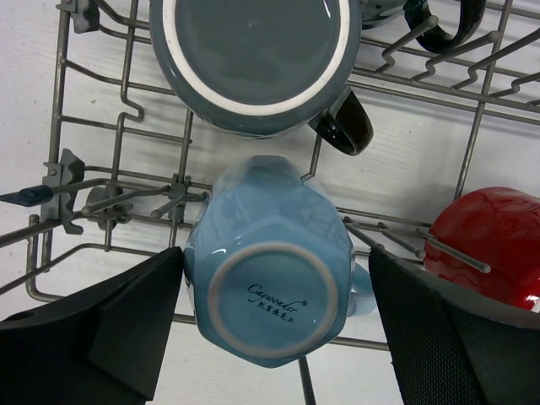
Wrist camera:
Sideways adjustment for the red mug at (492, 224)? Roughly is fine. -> 125 mm to the right
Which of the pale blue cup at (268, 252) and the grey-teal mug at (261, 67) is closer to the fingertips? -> The pale blue cup
